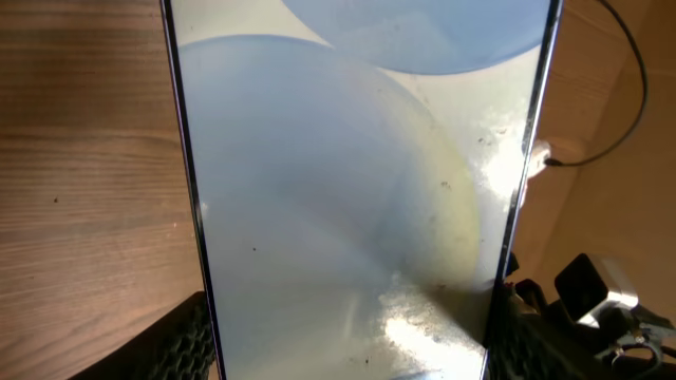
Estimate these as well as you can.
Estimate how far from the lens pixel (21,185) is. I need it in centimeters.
around 22.8 cm
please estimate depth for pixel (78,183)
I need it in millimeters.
around 246 mm
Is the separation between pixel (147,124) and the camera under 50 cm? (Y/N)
Y
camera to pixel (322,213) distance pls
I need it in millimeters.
around 79 mm
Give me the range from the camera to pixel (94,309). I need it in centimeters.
around 28.7 cm
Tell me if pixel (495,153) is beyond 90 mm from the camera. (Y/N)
N
